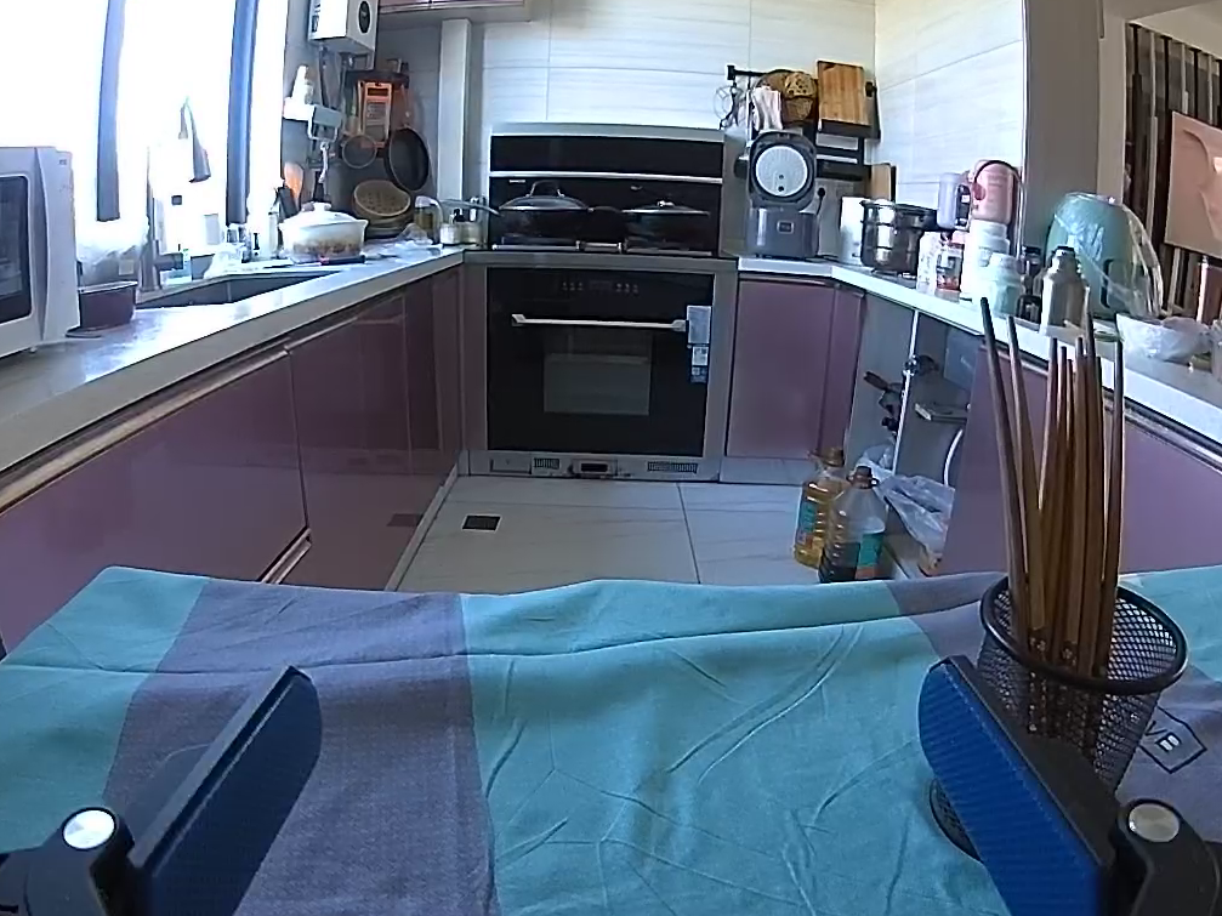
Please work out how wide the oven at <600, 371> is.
0.86m
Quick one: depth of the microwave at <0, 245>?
0.59m
